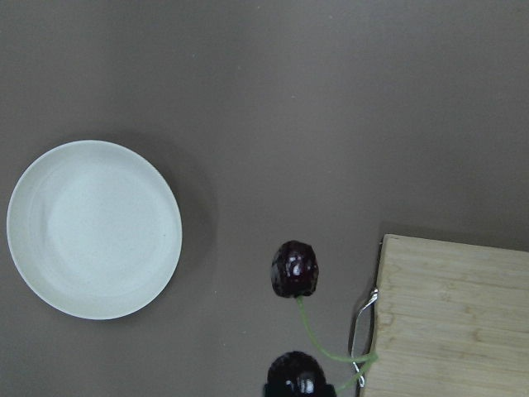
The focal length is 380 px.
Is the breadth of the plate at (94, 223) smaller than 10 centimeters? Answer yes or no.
No

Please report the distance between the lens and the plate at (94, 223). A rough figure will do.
44 centimeters

